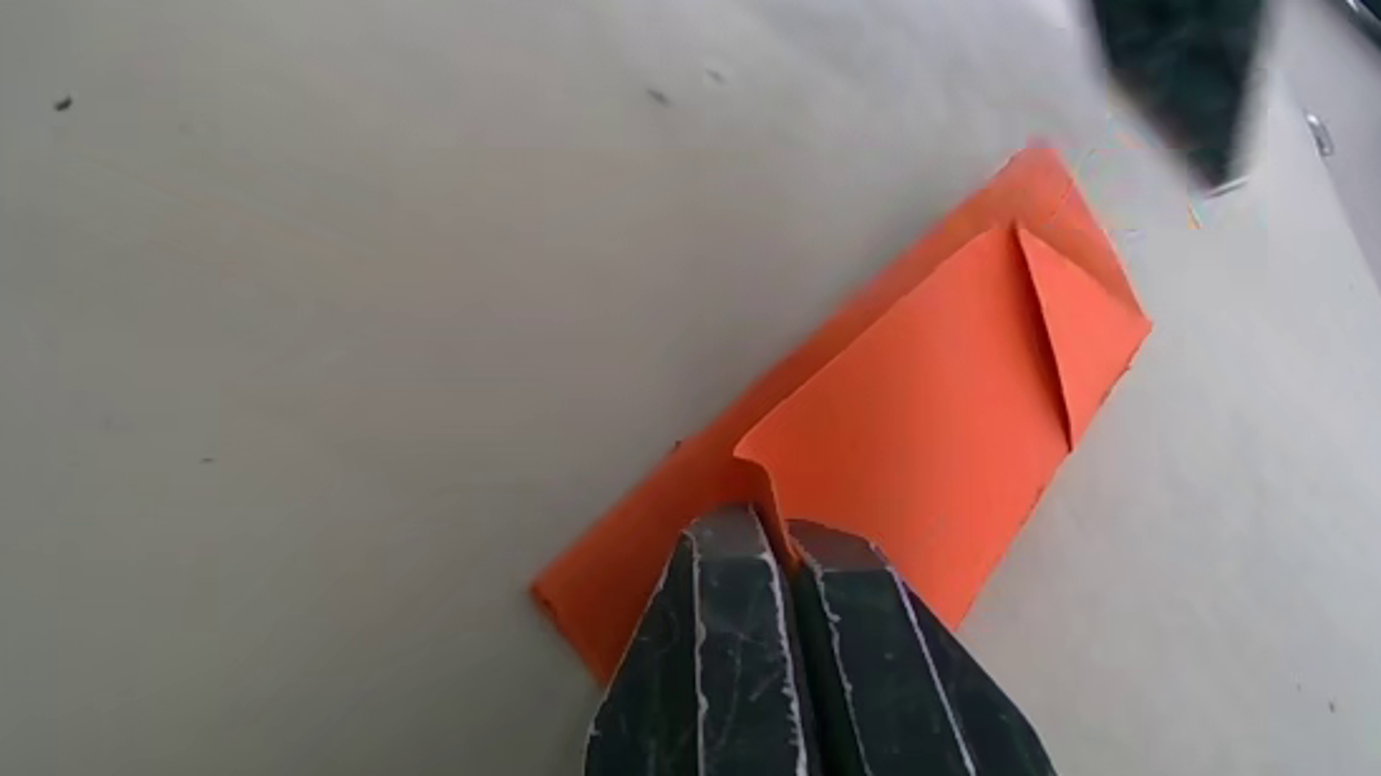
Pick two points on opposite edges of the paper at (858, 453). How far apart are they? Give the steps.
Physical size ~ 3.9 cm
Endpoints: (779, 361), (978, 592)
Size in pixels = sqrt((978 - 779)**2 + (592 - 361)**2) = 305 px
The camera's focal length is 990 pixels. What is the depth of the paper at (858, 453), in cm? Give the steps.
Distance from the camera = focal length * physical size / size in pixels = 990 * 3.9 / 305 = 12.7 cm
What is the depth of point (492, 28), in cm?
12.6
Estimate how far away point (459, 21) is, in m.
0.12
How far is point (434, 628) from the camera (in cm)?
9.0
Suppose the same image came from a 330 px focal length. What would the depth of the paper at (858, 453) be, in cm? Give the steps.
Distance from the camera = focal length * physical size / size in pixels = 330 * 3.9 / 305 = 4.2 cm
